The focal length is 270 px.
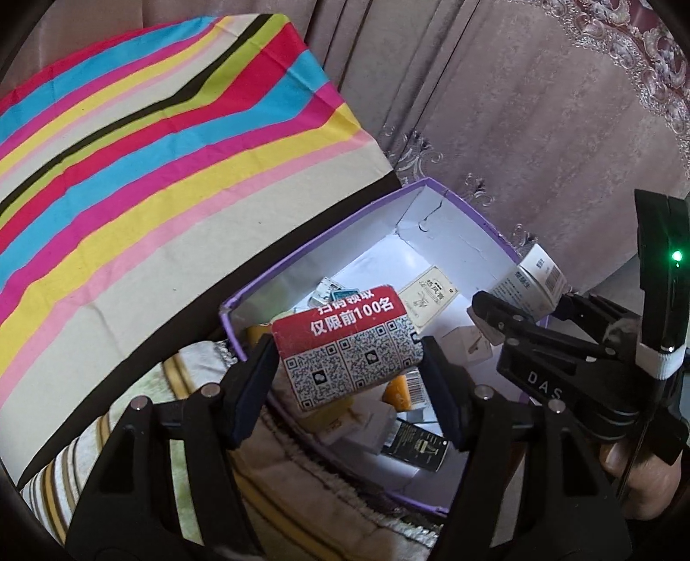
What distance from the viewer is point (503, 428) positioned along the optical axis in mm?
57

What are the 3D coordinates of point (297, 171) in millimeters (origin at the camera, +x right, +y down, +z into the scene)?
(-53, -105, 258)

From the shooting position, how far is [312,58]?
0.277 metres

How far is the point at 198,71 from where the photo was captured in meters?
0.279

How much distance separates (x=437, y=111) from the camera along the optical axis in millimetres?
630

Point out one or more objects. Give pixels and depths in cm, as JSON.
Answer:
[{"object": "purple-rimmed cardboard box", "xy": [311, 255], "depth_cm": 21.8}, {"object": "pale striped rug", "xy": [276, 488], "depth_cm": 9.3}]

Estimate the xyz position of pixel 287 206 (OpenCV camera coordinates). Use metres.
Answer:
(-0.054, -0.059, 0.227)

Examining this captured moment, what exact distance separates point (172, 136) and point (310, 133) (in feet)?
0.589

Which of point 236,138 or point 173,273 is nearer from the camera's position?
point 173,273

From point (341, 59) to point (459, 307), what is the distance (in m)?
0.619

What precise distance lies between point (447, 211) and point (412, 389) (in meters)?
0.231

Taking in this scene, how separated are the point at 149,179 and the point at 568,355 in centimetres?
35.4

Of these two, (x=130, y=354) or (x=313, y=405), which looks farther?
(x=130, y=354)

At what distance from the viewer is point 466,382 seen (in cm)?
8.3

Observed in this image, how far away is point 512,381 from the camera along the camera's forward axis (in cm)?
11.2

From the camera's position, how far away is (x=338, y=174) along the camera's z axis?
276 millimetres

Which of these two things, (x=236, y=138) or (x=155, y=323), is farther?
(x=236, y=138)

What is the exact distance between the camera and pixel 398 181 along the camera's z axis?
0.310m
